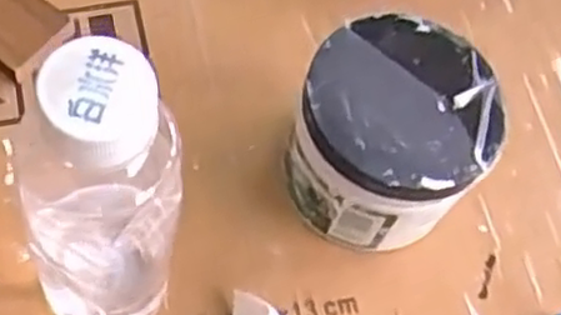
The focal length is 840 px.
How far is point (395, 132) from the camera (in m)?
0.333
